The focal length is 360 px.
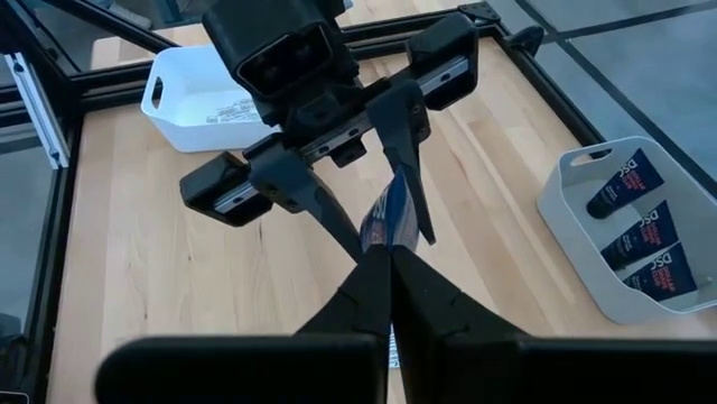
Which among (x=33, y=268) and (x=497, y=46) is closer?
(x=33, y=268)

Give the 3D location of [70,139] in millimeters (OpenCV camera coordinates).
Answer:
(-423, -89, 531)

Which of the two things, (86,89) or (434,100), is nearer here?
(434,100)

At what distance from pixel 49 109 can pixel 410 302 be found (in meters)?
0.63

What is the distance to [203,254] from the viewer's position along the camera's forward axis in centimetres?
44.1

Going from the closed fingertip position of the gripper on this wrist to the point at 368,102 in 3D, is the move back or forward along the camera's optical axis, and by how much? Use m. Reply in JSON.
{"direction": "forward", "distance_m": 0.078}

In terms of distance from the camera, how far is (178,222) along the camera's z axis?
1.522 ft

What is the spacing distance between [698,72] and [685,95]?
0.24m

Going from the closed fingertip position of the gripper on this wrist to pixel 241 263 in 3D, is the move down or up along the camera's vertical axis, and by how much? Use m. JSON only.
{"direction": "down", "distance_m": 0.057}

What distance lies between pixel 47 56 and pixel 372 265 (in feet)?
2.06

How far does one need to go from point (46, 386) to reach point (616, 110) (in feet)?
7.18

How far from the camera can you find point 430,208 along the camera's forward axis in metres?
0.48

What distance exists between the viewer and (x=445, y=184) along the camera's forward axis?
1.640 ft

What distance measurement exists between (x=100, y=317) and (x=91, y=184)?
19.6 centimetres

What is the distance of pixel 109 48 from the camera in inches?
25.38

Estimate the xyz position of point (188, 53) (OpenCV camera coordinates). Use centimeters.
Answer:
(-24.5, -21.4, 52.6)

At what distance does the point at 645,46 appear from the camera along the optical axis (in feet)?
6.66

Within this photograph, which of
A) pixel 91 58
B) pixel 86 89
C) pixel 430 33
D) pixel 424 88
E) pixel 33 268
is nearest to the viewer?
pixel 430 33

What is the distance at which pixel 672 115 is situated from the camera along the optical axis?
5.705ft

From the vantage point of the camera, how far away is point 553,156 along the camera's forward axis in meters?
0.53

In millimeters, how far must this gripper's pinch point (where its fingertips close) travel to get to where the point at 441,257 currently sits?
348

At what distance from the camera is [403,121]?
18.7 cm

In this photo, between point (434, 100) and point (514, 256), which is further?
point (514, 256)

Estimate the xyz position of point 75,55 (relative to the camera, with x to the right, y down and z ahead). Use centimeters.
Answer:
(-48.9, -25.1, 62.6)

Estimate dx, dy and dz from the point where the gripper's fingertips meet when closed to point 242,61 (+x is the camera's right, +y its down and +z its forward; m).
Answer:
(-0.060, -0.079, 0.048)

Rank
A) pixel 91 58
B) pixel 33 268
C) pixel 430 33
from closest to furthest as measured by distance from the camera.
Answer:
pixel 430 33
pixel 33 268
pixel 91 58

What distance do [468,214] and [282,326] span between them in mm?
267
